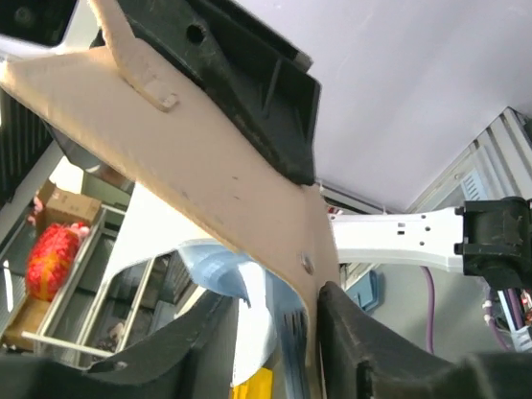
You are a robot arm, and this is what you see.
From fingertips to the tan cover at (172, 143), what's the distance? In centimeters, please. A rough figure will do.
6 centimeters in a straight line.
